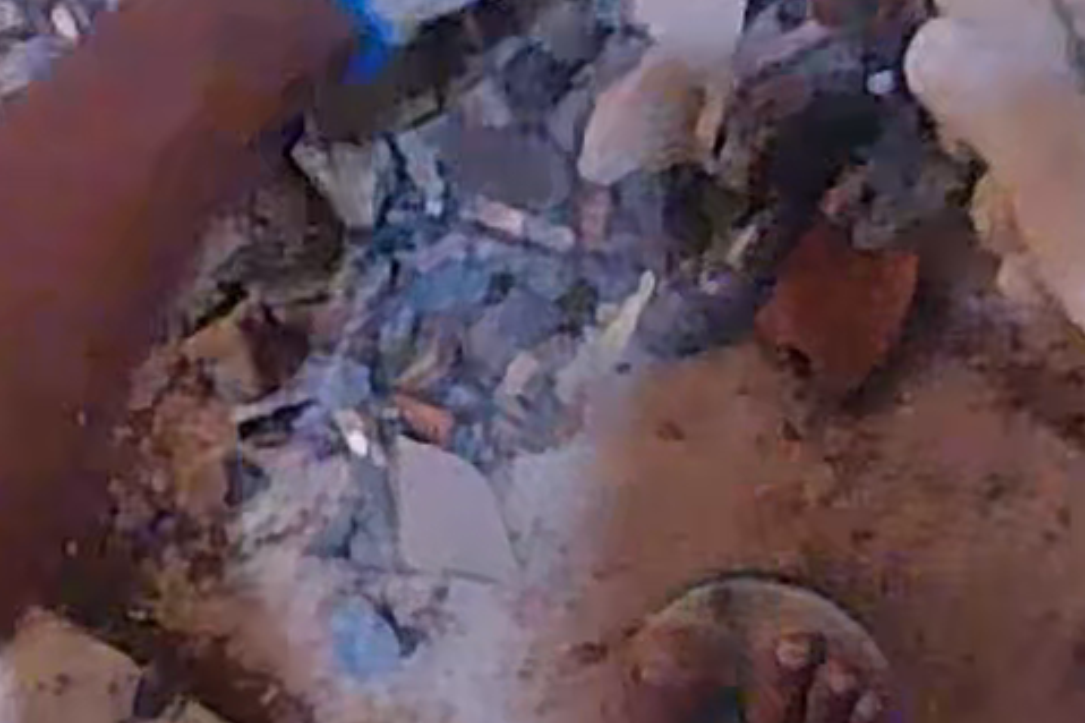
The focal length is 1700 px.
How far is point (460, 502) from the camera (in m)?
0.602
